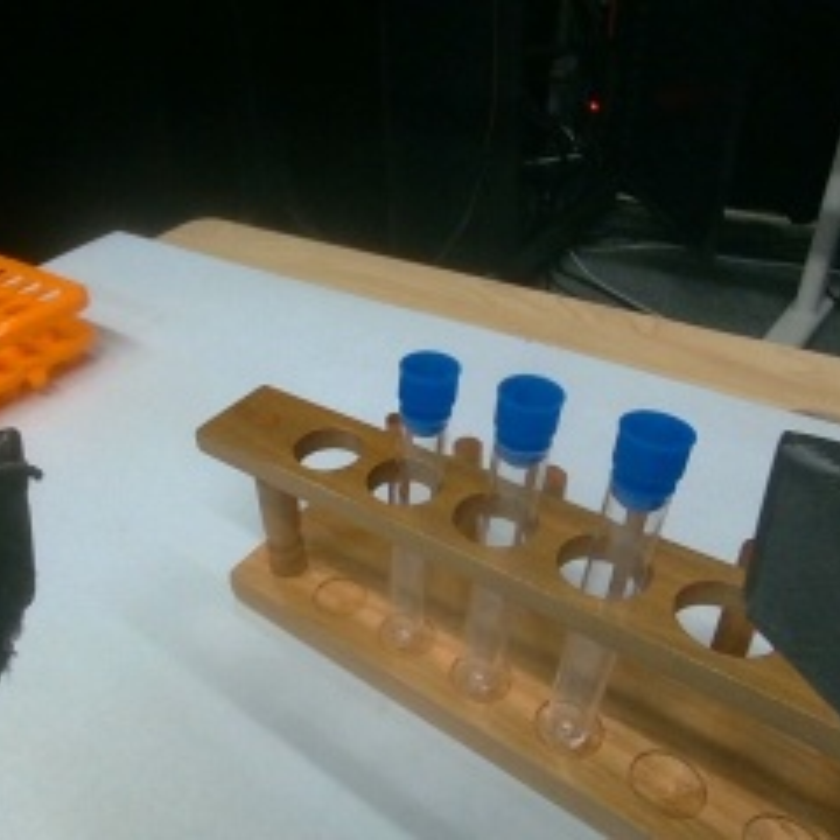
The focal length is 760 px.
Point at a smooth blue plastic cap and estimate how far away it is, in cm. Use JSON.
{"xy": [428, 369], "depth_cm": 20.1}
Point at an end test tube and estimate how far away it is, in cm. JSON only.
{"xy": [652, 442], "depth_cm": 16.5}
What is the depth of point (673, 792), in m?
0.21
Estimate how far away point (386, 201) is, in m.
1.68
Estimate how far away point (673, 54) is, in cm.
165.5
